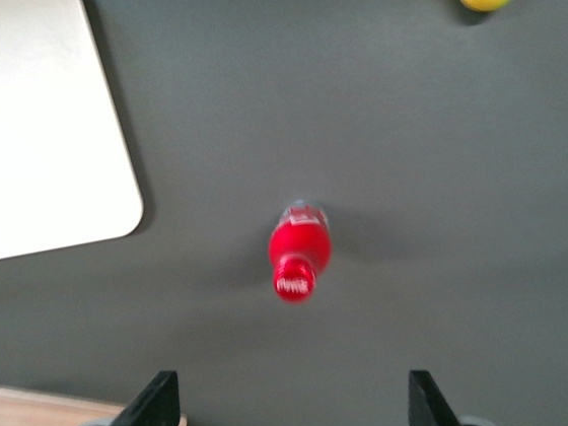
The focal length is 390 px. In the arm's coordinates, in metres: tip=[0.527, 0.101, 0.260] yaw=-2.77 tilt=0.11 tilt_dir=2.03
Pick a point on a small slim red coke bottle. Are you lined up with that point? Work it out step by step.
Small slim red coke bottle: pixel (299, 243)
Spot straight below the gripper: (298, 279)
Error right in the image ≈ 0.000 m
Error up in the image ≈ 0.015 m
Image right, in the arm's axes = (cos(yaw), sin(yaw)) = (cos(-2.77), sin(-2.77)) = (-0.932, -0.363)
Image up, in the arm's axes = (-sin(yaw), cos(yaw)) = (0.363, -0.932)
Move = error right · image right + error up · image up = 0.000 · (-0.932, -0.363) + 0.015 · (0.363, -0.932) = (0.005, -0.014) m
Target = tip + move = (0.527, 0.101) + (0.005, -0.014) = (0.532, 0.087) m
Distance to move = √(0.005² + (-0.014)²) = 0.015 m
Lined up (within 0.02 m)? 0.015 < 0.02, so yes
